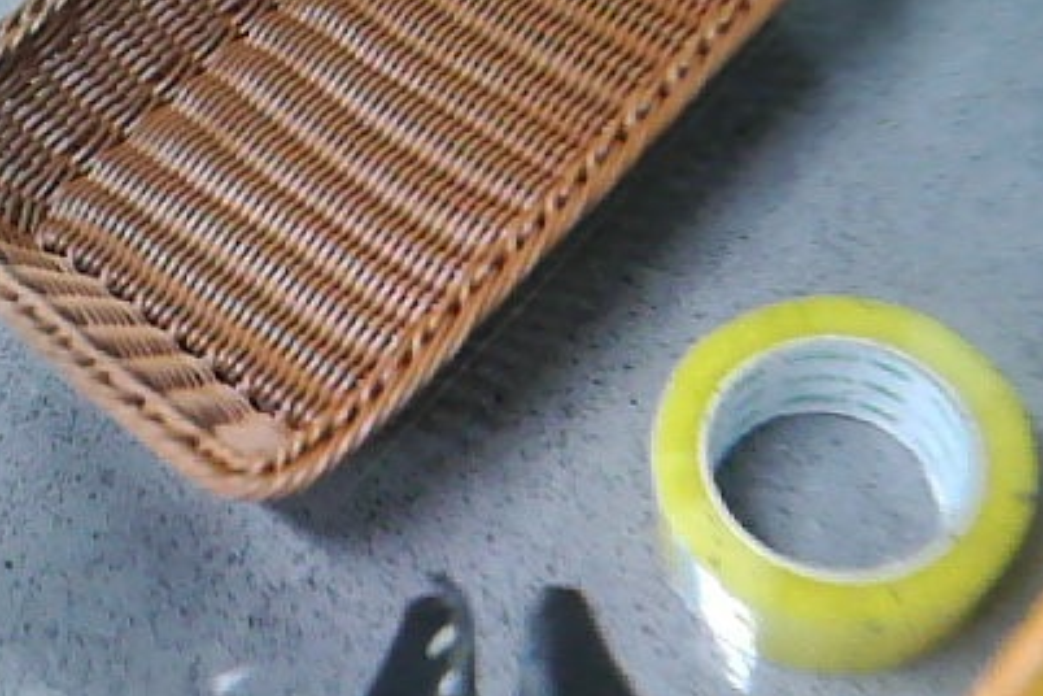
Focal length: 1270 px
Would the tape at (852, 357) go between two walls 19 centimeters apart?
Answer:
Yes
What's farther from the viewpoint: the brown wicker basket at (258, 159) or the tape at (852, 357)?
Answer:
The brown wicker basket
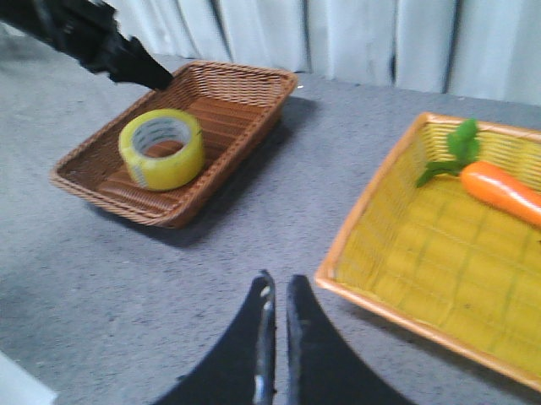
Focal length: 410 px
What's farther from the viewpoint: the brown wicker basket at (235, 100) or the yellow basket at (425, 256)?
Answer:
The brown wicker basket
